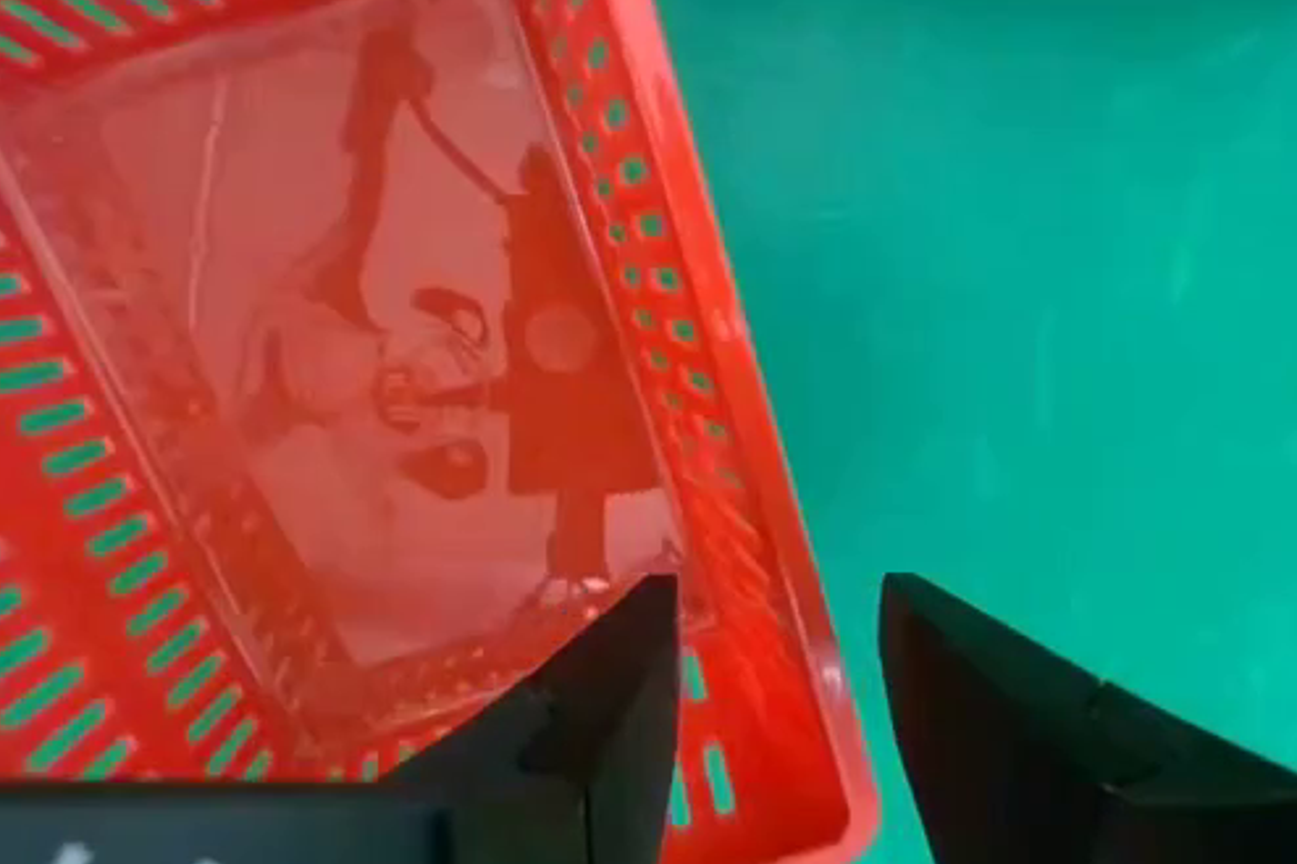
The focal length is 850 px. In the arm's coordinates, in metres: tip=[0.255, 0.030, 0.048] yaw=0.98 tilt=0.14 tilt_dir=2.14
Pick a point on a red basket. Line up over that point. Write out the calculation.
Red basket: at (101, 636)
Where the gripper would land: (780, 606)
Offset right in the picture ≈ -0.102 m
Offset up in the picture ≈ -0.014 m
Picture right, in the arm's axes = (cos(yaw), sin(yaw)) = (cos(0.98), sin(0.98)) = (0.557, 0.830)
Picture up, in the arm's axes = (-sin(yaw), cos(yaw)) = (-0.830, 0.557)
Move = offset right · picture right + offset up · picture up = -0.102 · (0.557, 0.830) + (-0.014) · (-0.830, 0.557) = (-0.045, -0.092) m
Target = tip + move = (0.255, 0.030) + (-0.045, -0.092) = (0.210, -0.062) m
Length of the move = √((-0.045)² + (-0.092)²) = 0.102 m
Lined up before moving (within 0.02 m)? 0.102 ≥ 0.02, so no
